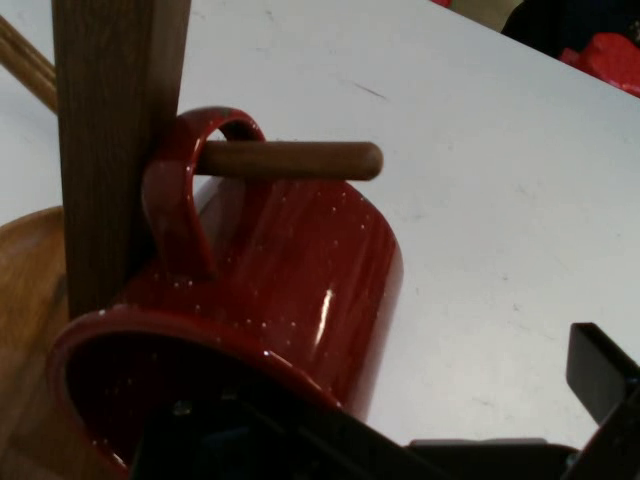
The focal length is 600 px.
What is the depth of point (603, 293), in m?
0.384
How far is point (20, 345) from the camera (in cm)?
25.5
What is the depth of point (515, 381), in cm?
32.4
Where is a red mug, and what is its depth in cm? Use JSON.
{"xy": [272, 285], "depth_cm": 16.6}
